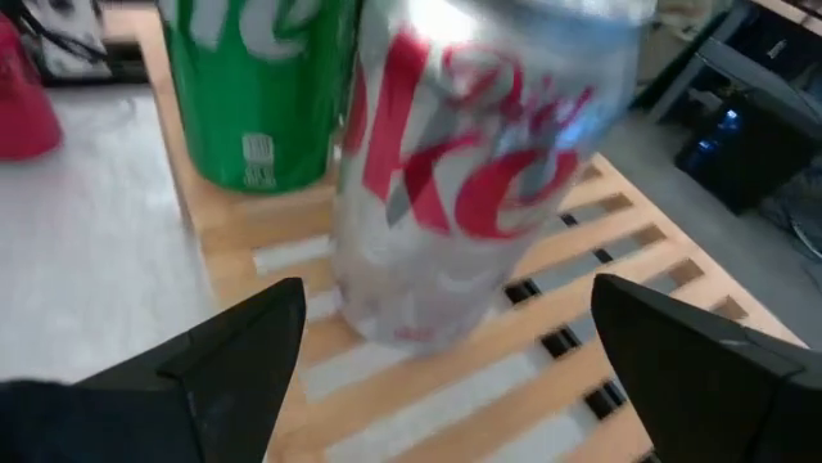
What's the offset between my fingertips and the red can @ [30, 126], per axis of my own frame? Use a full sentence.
I can touch the red can @ [30, 126] with my fingertips by moving 324 mm left, 16 mm up and 255 mm forward.

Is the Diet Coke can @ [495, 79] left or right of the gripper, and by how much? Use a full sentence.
The left/right displacement of the Diet Coke can @ [495, 79] relative to the tool tip is 6 mm right.

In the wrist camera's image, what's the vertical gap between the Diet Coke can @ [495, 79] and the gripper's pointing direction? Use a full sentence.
In the wrist camera image, the vertical offset of the Diet Coke can @ [495, 79] from the gripper's pointing line is 55 mm up.

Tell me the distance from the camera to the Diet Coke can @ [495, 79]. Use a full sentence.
The range from the camera to the Diet Coke can @ [495, 79] is 80 mm.

